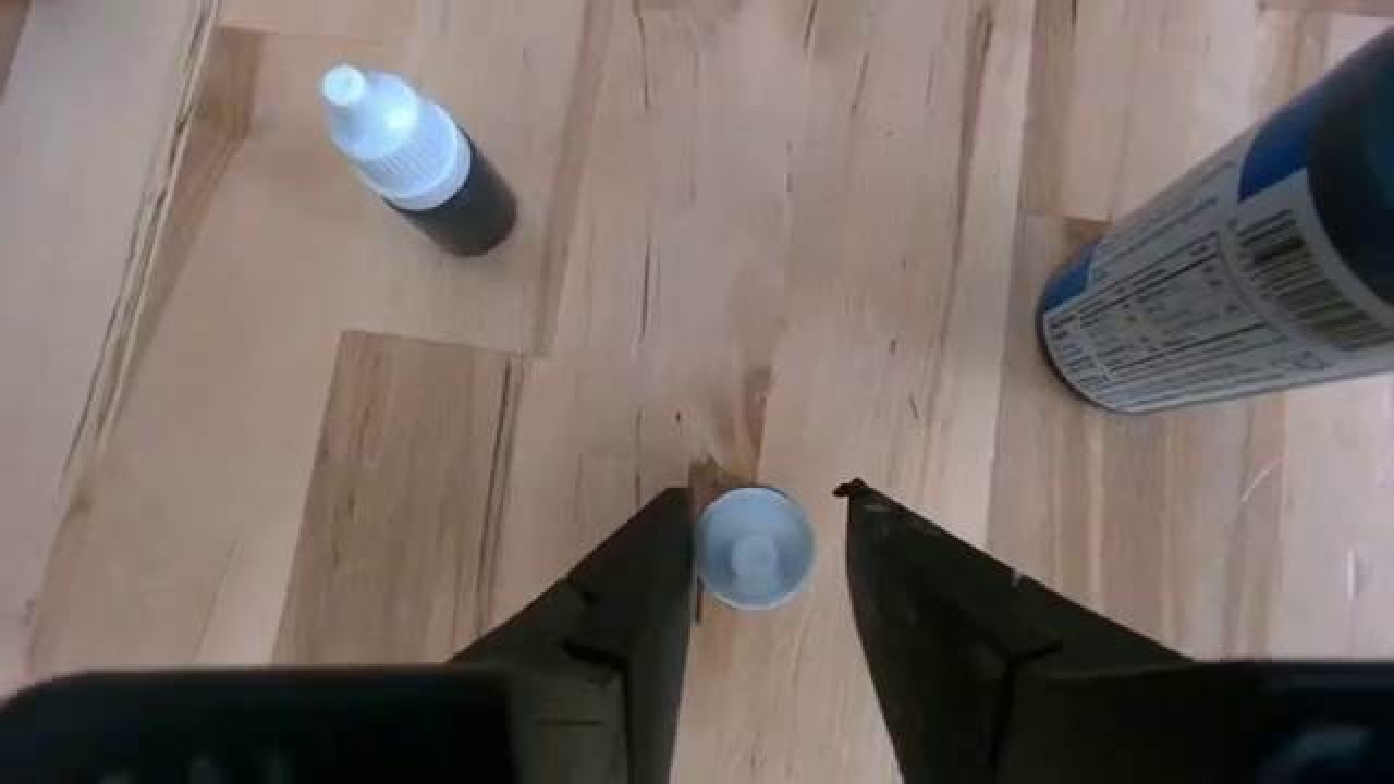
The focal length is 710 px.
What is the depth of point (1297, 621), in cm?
12.7
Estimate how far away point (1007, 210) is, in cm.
14.0
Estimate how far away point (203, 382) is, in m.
0.143
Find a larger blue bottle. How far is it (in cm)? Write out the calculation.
Pixel: (1220, 260)
Edge pixels: (1198, 164), (1352, 378)
Size in the image = sqrt((1352 - 1198)^2 + (378 - 164)^2) = 264 px
Real size ≈ 3.2 cm
Depth = focal length * real size / size in the image = 710 * 3.2 / 264 = 8.6 cm
